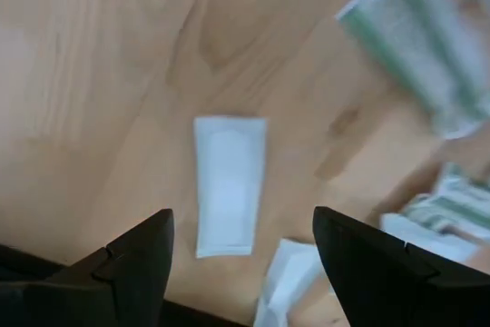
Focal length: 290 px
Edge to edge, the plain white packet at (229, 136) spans 3.3 centimeters.
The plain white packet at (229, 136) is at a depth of 14.0 centimeters.
